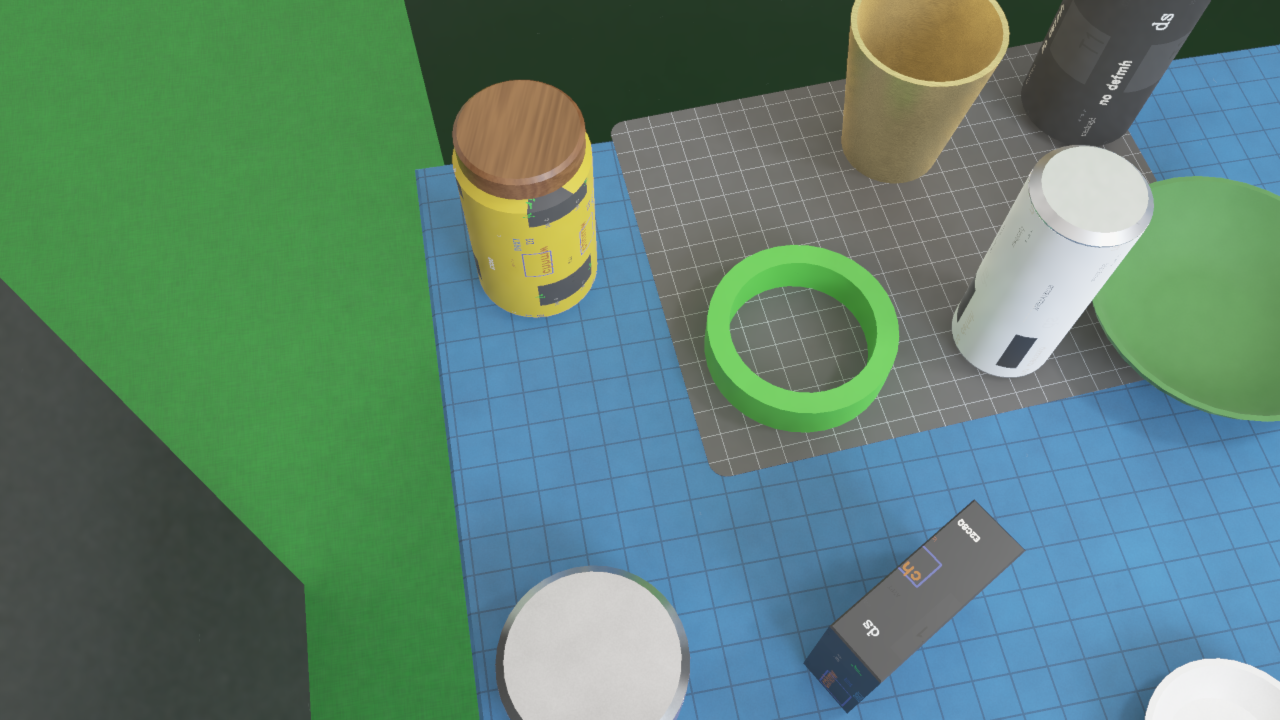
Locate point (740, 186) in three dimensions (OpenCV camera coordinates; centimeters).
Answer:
(5.8, -10.0, 62.7)

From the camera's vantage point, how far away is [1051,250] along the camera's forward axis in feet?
1.54

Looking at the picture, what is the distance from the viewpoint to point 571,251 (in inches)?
21.16

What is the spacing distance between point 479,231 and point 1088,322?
329mm

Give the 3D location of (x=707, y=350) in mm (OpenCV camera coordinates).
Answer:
(35, -5, 567)

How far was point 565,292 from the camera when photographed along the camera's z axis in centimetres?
56.6

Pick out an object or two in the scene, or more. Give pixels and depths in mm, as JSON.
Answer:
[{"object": "box", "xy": [911, 605], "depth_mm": 443}, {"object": "can", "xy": [1051, 258], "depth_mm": 473}]

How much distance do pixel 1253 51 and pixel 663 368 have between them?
43.1 centimetres

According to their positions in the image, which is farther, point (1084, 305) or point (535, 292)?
point (535, 292)

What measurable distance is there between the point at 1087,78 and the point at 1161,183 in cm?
6.9

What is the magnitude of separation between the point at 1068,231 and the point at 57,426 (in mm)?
622

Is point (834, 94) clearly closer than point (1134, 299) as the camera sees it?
No

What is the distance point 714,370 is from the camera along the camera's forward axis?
56.1 cm

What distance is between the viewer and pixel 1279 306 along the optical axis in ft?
1.92

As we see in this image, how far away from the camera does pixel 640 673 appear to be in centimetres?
46.8

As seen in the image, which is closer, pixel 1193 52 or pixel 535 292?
pixel 535 292

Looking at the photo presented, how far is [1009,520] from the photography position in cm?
53.8

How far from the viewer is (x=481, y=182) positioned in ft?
1.59
